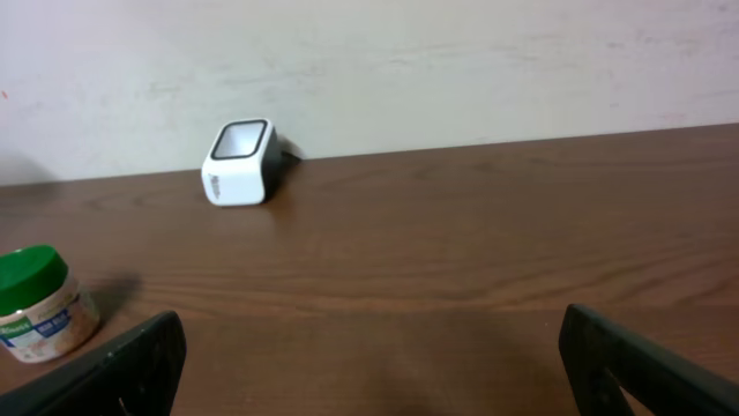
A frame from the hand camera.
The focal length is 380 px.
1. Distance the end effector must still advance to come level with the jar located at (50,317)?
about 0.166m
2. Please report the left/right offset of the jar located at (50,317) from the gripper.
left: 0.260m
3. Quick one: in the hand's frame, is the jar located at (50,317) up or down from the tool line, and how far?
down: 0.138m
